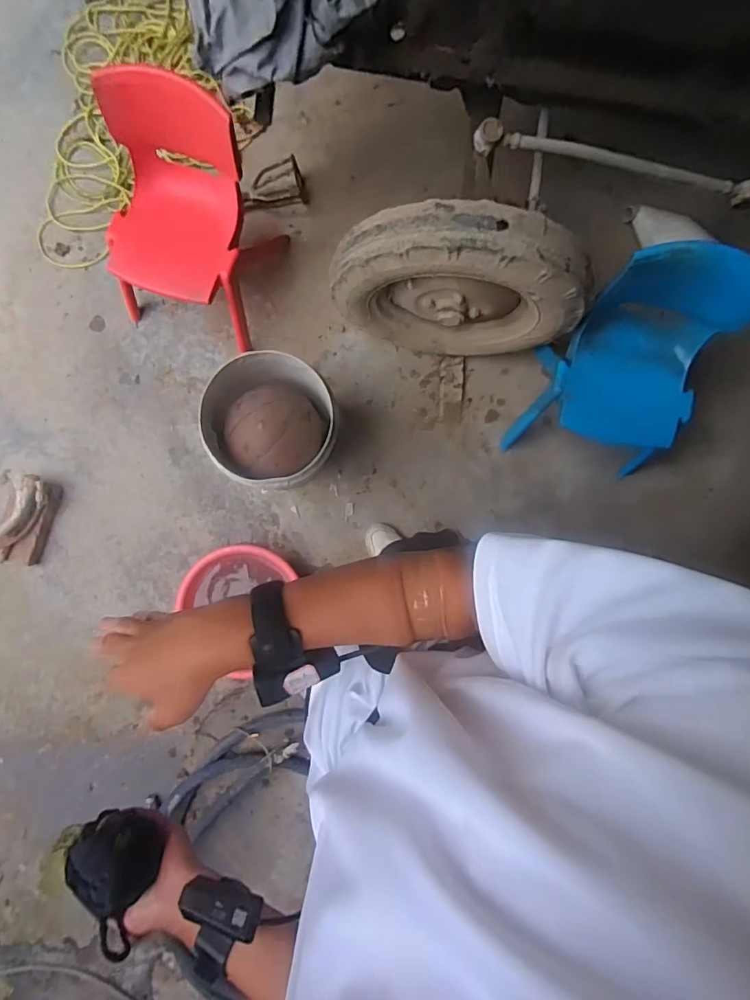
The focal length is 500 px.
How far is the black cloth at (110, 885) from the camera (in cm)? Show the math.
Endpoints: (158, 814), (105, 958)
Actual span ≈ 15.5 cm
Span in pixels = √((158 - 105)² + (958 - 814)²) = 153 px
Depth = focal length × actual span / span in pixels = 500 × 15.5 / 153 = 50.7 cm
